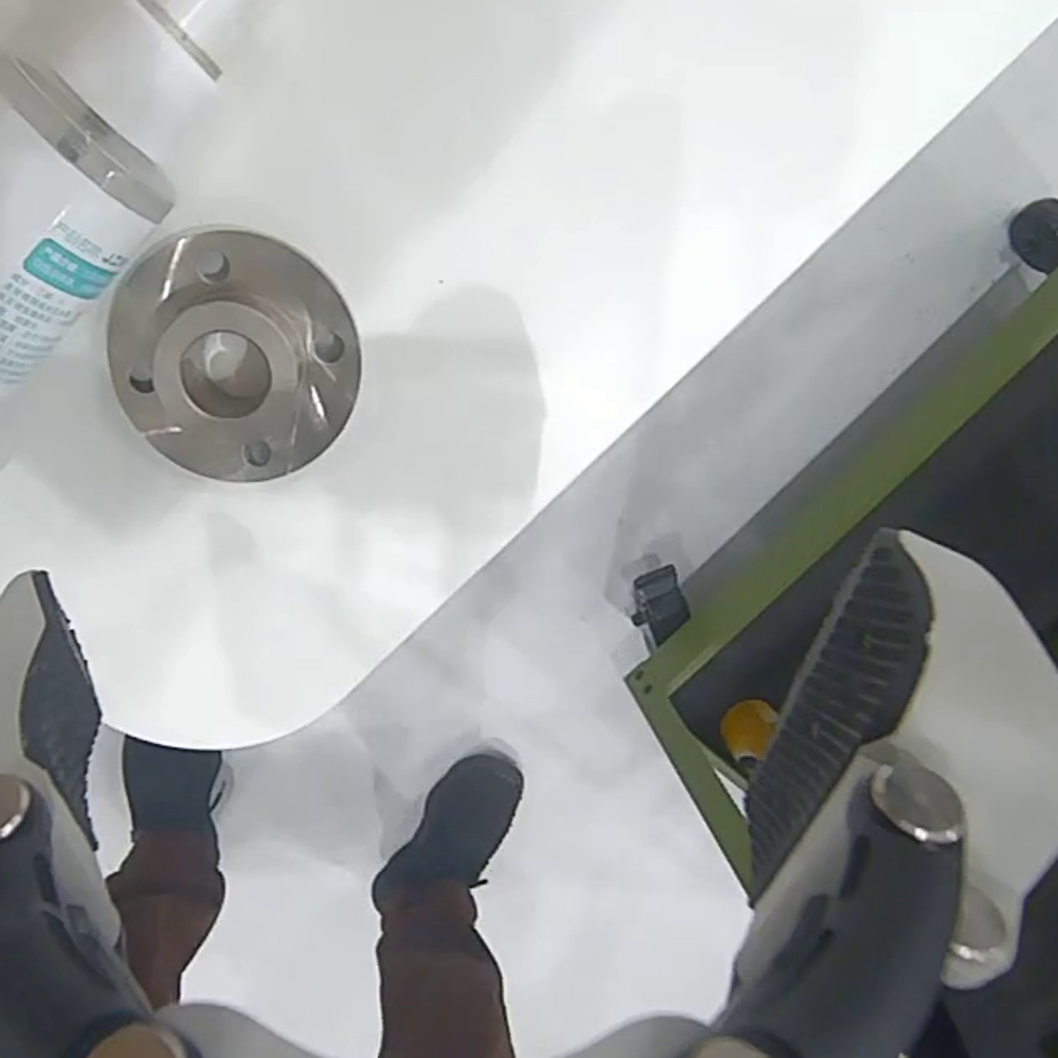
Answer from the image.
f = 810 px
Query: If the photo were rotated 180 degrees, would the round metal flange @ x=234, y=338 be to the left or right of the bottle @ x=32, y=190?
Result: left
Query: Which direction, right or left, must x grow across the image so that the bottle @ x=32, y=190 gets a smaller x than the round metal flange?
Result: right
